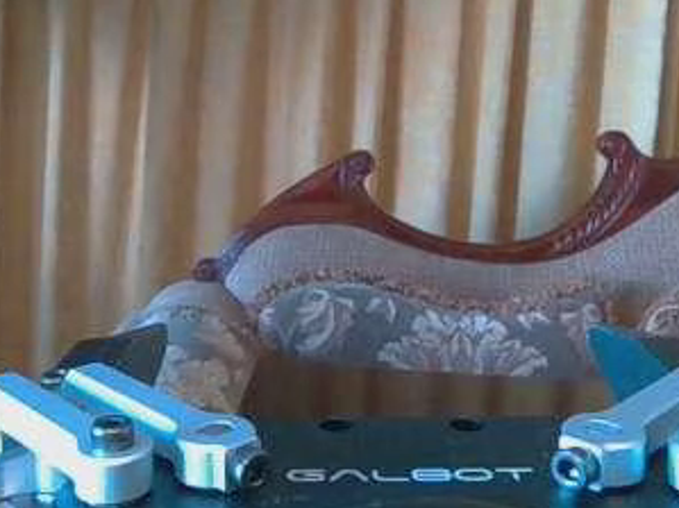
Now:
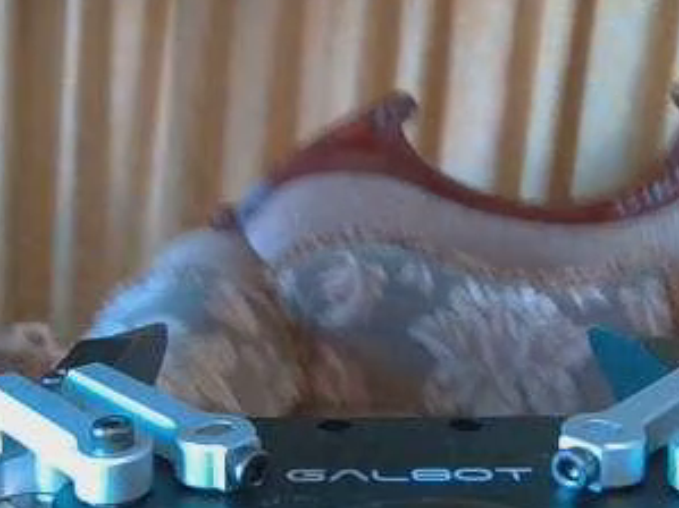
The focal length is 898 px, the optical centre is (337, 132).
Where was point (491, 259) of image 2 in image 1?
[447, 293]
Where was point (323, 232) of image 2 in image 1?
[300, 273]
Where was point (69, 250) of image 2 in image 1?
[50, 316]
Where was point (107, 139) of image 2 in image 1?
[86, 209]
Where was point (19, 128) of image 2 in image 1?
[2, 201]
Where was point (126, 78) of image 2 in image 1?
[103, 151]
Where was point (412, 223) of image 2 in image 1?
[375, 264]
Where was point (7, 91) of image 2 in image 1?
out of view
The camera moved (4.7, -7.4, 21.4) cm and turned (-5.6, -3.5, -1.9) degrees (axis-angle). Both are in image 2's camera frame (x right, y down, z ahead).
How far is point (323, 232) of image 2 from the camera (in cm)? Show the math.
Same point in image 1: (300, 273)
Lens distortion: small
Corrected for the turn = (300, 273) rotated by (5.6, 3.5, 1.9) degrees = (352, 184)
Shift in y = 184 - 232 = -48 px
Pixels from centre = 184 - 132 = 52 px
Depth = (focal length × move down - pixels from centre × move ahead) / shift = (898 × (-7.4) - 52 × 21.4) / (-48) = (-6645.2 - 1112.8) / (-48) = -7758 / (-48) = 161.6 cm
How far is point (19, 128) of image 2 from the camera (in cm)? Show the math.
Same point in image 1: (2, 201)
Lens distortion: small
Corrected for the turn = (2, 201) rotated by (5.6, 3.5, 1.9) degrees = (63, 103)
Shift in x = 63 - 19 = 44 px
Pixels from centre = 63 - 337 = -274 px
Depth = (focal length × move right - pixels from centre × move ahead) / shift = (898 × 4.7 - (-274) × 21.4) / 44 = (4220.6 - (-5863.6)) / 44 = 10084.2 / 44 = 229.2 cm
